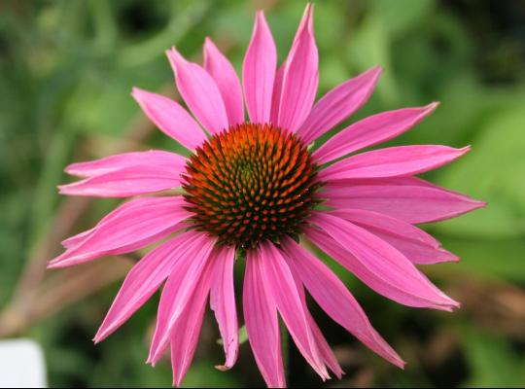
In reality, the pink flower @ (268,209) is 98 mm wide.
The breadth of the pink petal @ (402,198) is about 9 mm.
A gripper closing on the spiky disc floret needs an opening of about 32 mm.
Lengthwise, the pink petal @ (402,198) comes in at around 36 mm.
